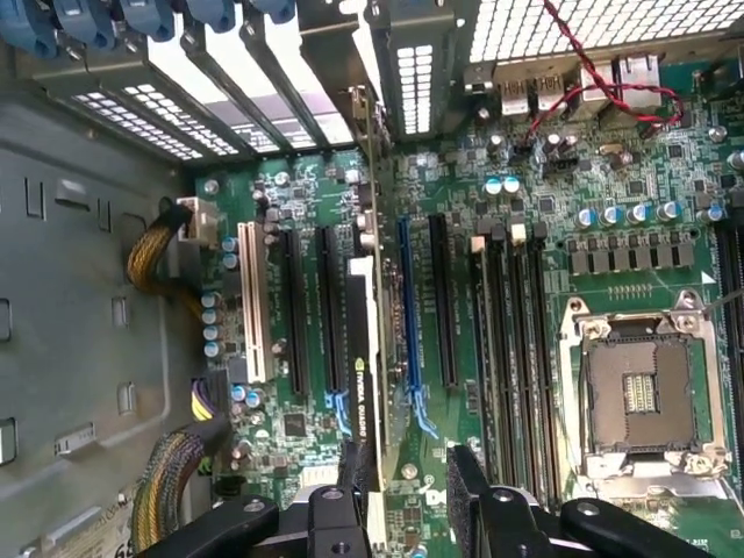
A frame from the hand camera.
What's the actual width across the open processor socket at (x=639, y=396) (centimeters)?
I'd put it at 7.7 centimeters.
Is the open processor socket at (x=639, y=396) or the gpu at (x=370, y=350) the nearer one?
The gpu is in front.
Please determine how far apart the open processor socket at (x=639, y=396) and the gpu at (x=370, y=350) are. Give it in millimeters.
They're about 155 millimeters apart.
